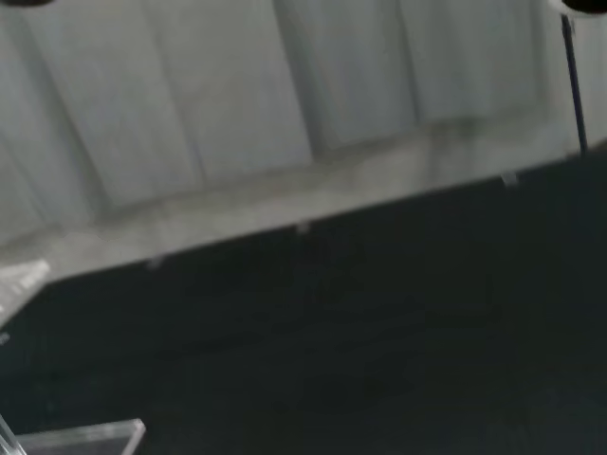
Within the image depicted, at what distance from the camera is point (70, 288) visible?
2.947 feet

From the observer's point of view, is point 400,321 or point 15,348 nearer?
point 400,321

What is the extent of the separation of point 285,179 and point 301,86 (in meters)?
0.140

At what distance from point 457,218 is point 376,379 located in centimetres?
28.4

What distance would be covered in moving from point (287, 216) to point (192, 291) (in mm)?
190

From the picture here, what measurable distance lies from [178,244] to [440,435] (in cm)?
56.8

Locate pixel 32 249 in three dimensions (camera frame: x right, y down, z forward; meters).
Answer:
(-0.422, 0.033, 0.903)

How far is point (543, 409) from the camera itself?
411 mm

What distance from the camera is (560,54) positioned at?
731mm

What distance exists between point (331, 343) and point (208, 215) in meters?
0.374

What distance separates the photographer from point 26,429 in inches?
23.02

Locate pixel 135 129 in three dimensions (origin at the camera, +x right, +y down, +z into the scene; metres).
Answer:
(-0.233, -0.135, 0.794)

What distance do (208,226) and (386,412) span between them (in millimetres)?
491

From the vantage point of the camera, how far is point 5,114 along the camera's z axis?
0.796 metres

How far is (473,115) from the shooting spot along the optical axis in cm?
76.6

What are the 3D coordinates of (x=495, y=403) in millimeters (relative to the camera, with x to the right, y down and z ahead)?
(139, 129, 430)

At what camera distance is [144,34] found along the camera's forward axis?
2.415ft

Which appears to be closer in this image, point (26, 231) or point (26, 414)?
point (26, 414)

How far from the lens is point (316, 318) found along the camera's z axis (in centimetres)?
60.3

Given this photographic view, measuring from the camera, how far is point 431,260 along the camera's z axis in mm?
636
